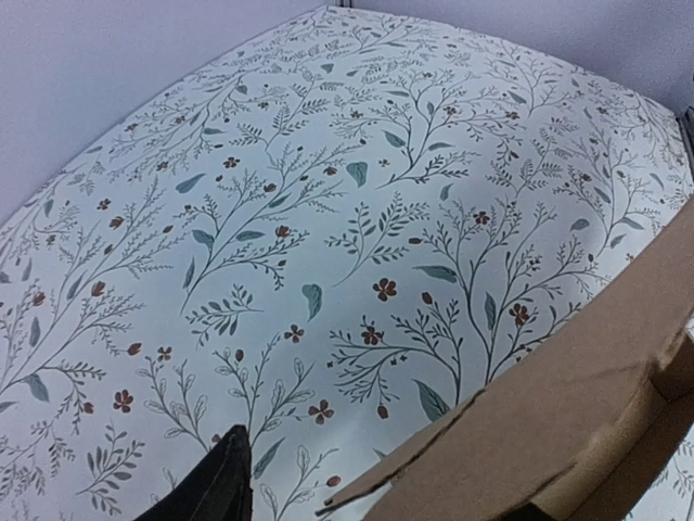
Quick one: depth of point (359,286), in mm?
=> 254
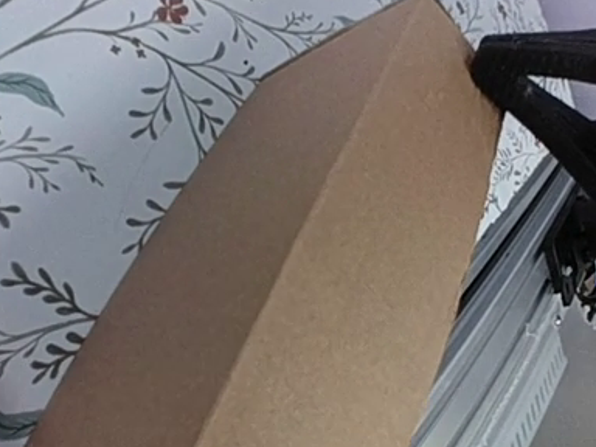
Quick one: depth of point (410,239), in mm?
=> 131
